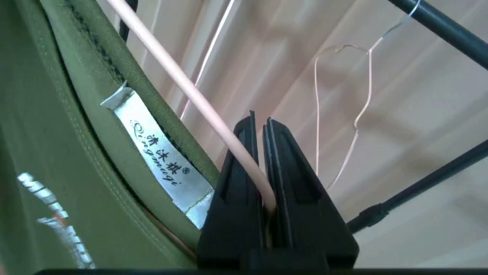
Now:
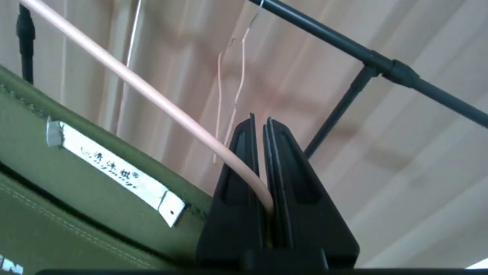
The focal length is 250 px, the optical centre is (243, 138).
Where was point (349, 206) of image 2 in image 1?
[413, 251]
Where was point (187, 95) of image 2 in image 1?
[263, 92]
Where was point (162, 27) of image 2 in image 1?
[257, 15]
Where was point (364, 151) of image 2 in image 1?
[454, 197]
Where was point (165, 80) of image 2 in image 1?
[244, 72]
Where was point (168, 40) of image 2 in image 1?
[259, 31]
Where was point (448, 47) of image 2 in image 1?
out of view
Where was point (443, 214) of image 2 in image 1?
out of view
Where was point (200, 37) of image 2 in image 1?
[296, 33]
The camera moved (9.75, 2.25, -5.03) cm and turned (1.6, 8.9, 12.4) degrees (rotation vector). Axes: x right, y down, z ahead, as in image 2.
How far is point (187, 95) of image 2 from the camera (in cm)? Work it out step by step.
In image 1: (263, 92)
Lens distortion: small
Without the rotation = (263, 92) rotated by (-1.6, -8.9, -12.4) degrees = (215, 100)
Parallax in x = 215 − 187 = 28 px
Pixels from centre = 215 − 243 = -28 px
Depth = (focal length × move right − pixels from centre × move ahead) ÷ parallax = (250 × 9.75 − (-28) × (-5.03)) ÷ 28 = (2437.5 − 140.84) ÷ 28 = 2296.66 ÷ 28 = 82.0 cm
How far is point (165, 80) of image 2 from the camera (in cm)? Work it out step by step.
In image 1: (244, 72)
Lens distortion: small
Without the rotation = (244, 72) rotated by (-1.6, -8.9, -12.4) degrees = (192, 84)
Parallax in x = 192 − 165 = 27 px
Pixels from centre = 192 − 243 = -51 px
Depth = (focal length × move right − pixels from centre × move ahead) ÷ parallax = (250 × 9.75 − (-51) × (-5.03)) ÷ 27 = (2437.5 − 256.53) ÷ 27 = 2180.97 ÷ 27 = 80.8 cm
